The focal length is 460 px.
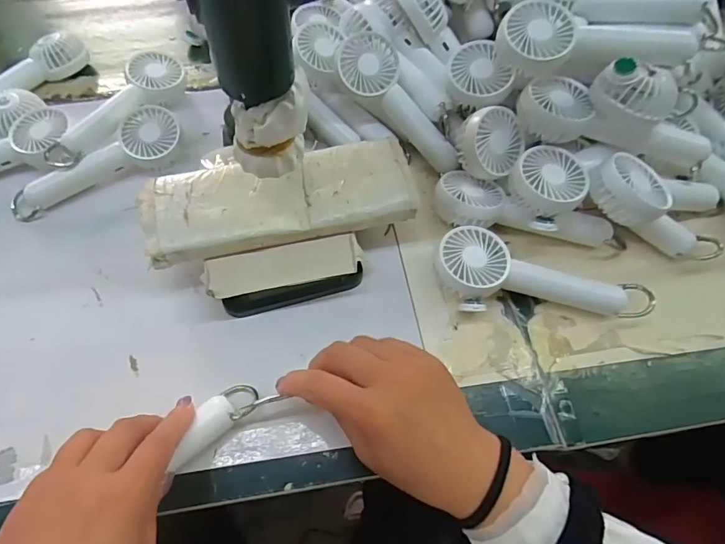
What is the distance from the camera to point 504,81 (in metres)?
0.39

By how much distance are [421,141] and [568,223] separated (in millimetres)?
144

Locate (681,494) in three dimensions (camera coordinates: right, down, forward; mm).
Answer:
(420, 294, 637)

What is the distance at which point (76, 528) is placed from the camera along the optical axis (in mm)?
211

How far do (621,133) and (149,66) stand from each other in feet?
1.43

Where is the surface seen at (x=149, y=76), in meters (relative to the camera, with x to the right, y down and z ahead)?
(-0.214, -0.197, 0.445)

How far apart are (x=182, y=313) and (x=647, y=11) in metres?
0.46

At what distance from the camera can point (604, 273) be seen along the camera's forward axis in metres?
0.41

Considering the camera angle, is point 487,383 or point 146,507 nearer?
point 146,507

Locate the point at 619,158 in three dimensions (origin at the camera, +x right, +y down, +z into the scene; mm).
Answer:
(195, -87, 365)

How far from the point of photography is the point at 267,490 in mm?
308

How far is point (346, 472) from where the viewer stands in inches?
12.55

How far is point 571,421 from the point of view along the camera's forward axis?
342 millimetres

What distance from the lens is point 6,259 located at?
14.85 inches

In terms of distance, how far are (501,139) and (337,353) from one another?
22.8 cm

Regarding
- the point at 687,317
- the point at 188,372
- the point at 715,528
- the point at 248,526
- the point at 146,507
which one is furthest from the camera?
the point at 248,526

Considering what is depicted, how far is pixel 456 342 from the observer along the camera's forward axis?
0.36 meters

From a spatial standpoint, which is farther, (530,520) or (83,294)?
(83,294)

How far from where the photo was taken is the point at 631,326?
1.242ft

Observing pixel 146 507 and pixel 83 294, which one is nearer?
pixel 146 507

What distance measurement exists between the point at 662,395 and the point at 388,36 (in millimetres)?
380

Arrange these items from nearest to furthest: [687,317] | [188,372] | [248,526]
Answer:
[188,372] < [687,317] < [248,526]

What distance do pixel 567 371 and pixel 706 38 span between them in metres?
0.30
